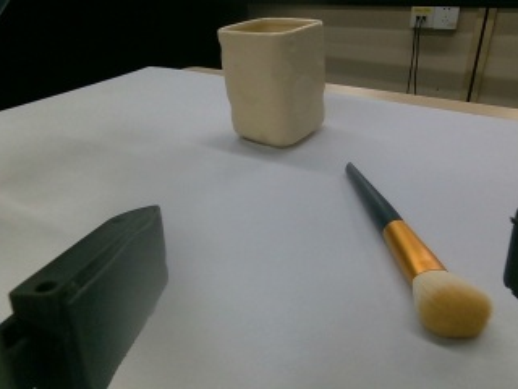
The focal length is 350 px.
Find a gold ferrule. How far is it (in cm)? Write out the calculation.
Location: (418, 261)
Edge pixels: (396, 260), (422, 243)
Apparent size = sqrt((422 - 396)**2 + (260 - 243)**2) = 31 px
Physical size ~ 1.8 cm
Distance from the camera = focal length * physical size / apparent size = 350 * 1.8 / 31 = 20.3 cm
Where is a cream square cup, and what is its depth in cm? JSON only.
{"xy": [272, 46], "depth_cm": 29.4}
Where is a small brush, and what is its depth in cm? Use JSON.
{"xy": [452, 303], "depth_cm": 16.6}
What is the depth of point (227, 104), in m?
0.475
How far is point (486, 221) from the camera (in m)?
0.244
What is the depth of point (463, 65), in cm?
136.1
